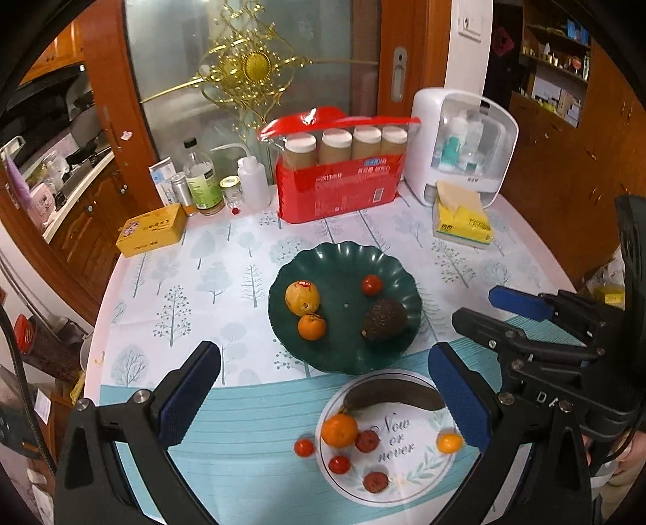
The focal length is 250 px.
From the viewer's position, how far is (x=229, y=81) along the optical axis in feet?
1.375

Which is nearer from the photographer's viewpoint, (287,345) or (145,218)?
(287,345)

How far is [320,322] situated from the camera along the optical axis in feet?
1.148

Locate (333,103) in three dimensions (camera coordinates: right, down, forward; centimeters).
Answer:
(3.2, -44.8, 54.1)

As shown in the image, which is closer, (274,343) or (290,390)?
(290,390)

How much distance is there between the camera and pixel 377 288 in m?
0.397

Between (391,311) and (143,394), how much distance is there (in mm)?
307

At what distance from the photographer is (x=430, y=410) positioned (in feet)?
0.927

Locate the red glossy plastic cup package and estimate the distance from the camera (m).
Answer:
(339, 177), 0.453 m

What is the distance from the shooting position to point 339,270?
441 mm

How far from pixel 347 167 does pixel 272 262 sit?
230 millimetres

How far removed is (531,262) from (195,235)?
2.683 feet

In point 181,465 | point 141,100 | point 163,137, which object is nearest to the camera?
point 181,465

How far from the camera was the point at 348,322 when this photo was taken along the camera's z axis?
0.379 m

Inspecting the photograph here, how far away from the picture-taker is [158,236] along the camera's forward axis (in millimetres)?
482

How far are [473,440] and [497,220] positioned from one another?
26.82 inches

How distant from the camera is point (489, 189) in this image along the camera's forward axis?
0.497 m

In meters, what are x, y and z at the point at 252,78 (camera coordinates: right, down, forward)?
(-0.158, -0.450, 0.426)
